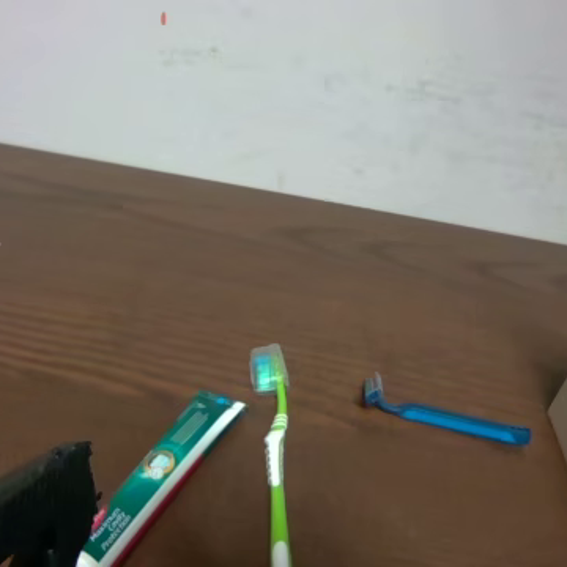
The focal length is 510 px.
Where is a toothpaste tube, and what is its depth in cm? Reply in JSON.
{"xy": [123, 520], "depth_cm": 22.8}
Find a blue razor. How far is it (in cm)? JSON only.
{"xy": [507, 433], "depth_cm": 33.1}
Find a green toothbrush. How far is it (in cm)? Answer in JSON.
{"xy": [270, 378], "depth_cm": 33.1}
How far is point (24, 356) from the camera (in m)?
0.327
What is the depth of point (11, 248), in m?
0.426
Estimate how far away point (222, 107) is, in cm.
56.3
